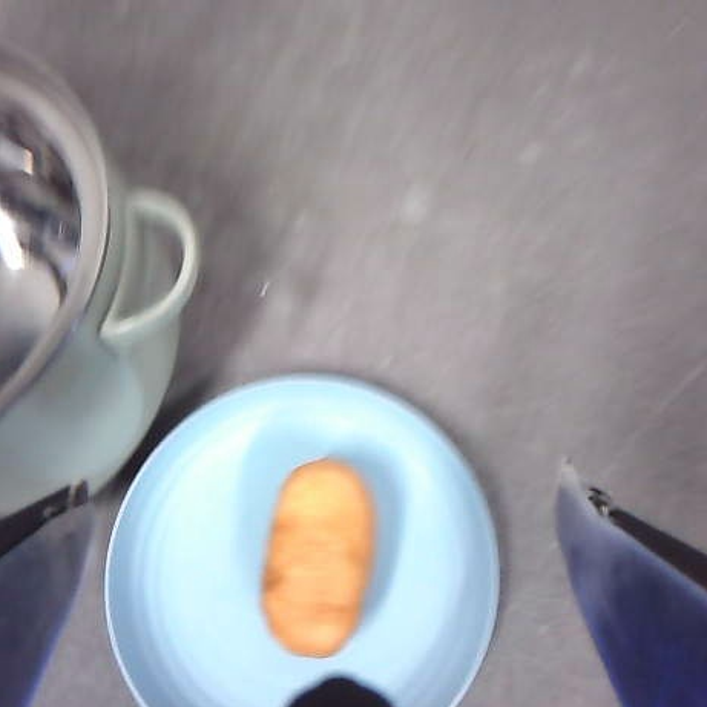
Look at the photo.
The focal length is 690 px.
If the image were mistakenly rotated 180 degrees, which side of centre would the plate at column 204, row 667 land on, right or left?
right
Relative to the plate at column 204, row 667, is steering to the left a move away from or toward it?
toward
